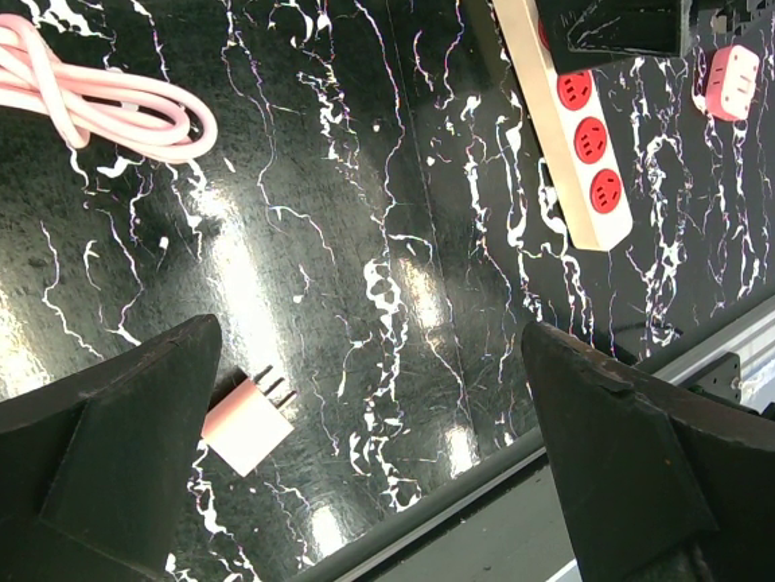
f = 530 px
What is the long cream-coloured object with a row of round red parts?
A power strip
The pink plug located at (249, 423) sits on which side of the fingers, left or right?
left
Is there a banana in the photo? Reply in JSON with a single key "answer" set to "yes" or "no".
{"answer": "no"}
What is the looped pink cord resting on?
The looped pink cord is on a shiny black surface with white marble-like veins.
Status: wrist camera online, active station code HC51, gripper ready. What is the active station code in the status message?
HC51
What is the depth gap between the gripper fingertips and the pink plug located at (249, 423), along the approach direction only (mm)? No need to be exact. Just the number.
48
